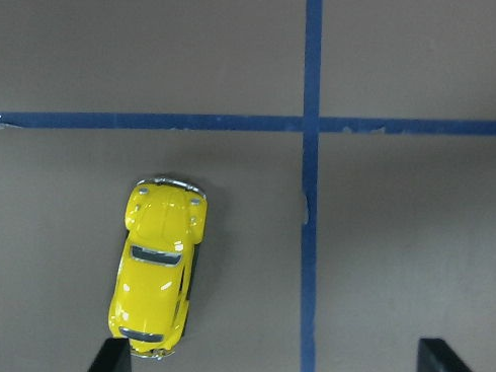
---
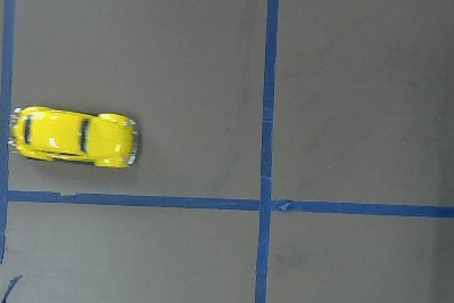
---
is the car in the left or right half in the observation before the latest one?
Left.
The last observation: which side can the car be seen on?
Left.
